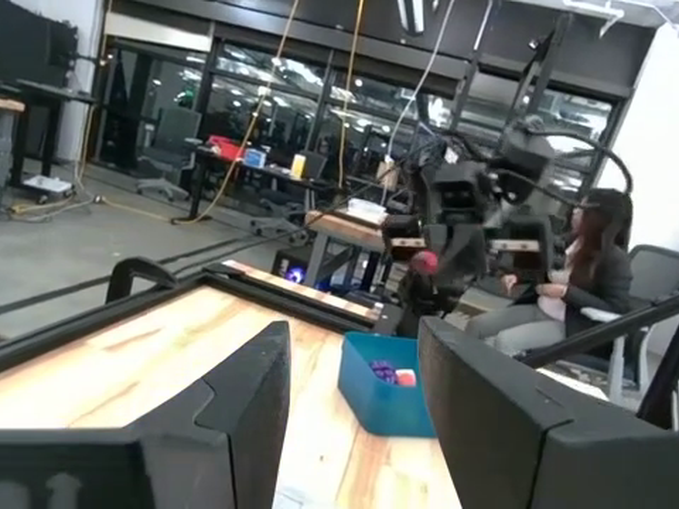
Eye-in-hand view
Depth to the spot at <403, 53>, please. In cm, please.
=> 429 cm, roughly.
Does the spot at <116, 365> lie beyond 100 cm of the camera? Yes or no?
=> no
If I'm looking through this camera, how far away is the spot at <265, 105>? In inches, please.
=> Depth: 177 in.
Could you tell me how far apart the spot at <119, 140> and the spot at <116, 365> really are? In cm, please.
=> I'd say 496 cm.
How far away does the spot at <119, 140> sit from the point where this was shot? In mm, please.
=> Roughly 4748 mm from the viewpoint.
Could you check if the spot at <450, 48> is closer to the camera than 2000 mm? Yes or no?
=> no
